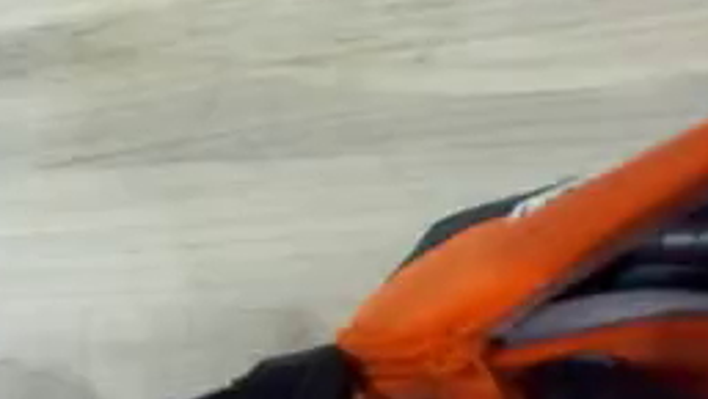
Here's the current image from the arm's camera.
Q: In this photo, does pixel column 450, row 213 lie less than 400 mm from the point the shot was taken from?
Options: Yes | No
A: Yes
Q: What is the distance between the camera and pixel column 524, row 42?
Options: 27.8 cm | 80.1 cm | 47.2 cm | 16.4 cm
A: 27.8 cm
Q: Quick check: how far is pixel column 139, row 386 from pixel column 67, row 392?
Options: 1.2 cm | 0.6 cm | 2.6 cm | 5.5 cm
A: 2.6 cm
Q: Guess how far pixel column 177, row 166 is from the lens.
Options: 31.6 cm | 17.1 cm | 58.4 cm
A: 31.6 cm
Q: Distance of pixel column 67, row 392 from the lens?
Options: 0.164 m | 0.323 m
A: 0.323 m
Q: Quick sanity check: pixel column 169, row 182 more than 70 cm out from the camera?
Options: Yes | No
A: No
